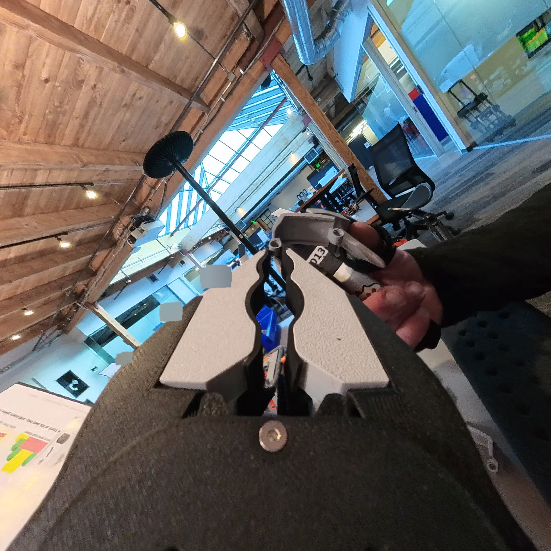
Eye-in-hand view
Prompt: Guess how far the black pole at (207, 197) is from the lens.
Options: 304 centimetres | 162 centimetres | 569 centimetres | 87 centimetres
Response: 162 centimetres

Prompt: What's the camera's distance to the instruction booklet at (29, 432)?
Options: 52 centimetres | 34 centimetres
Response: 34 centimetres

Prompt: Please report the distance between the lens and the curved grey plastic panel at (310, 229).
Options: 49 centimetres | 17 centimetres | 28 centimetres
Response: 17 centimetres

Prompt: Given the spot at (136, 174) and the spot at (385, 279), return the one closer to the camera.
Options: the spot at (136, 174) | the spot at (385, 279)
Response: the spot at (385, 279)

Prompt: the depth at the spot at (521, 146)?
Options: 599 centimetres | 377 centimetres | 238 centimetres
Response: 238 centimetres

Prompt: Distance of the spot at (5, 455) from the lens?
Options: 31 centimetres | 67 centimetres
Response: 31 centimetres

